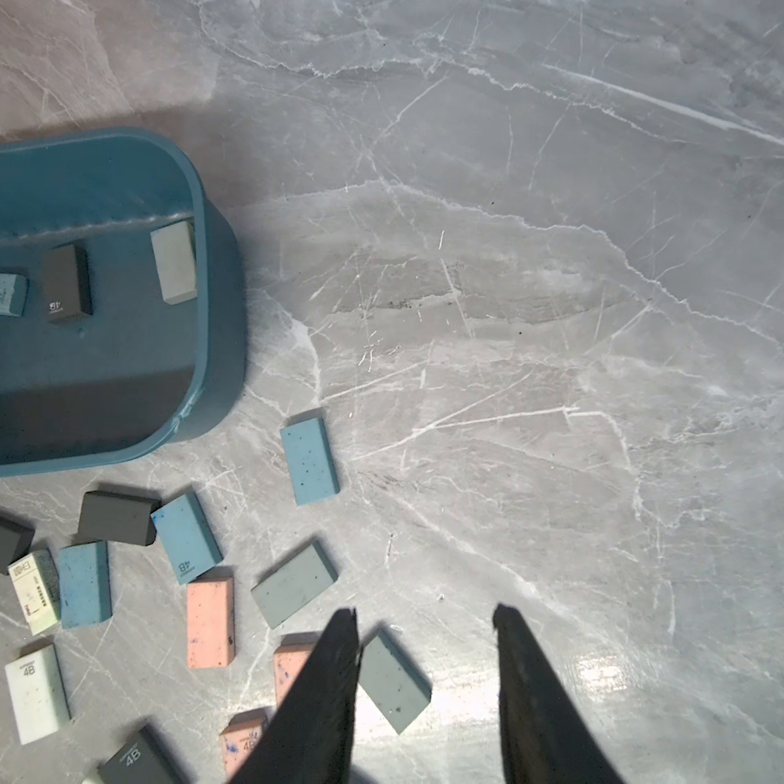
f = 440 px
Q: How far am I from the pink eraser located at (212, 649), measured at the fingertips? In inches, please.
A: That's about 8.8 in.
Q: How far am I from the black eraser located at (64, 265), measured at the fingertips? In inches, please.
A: That's about 12.8 in.
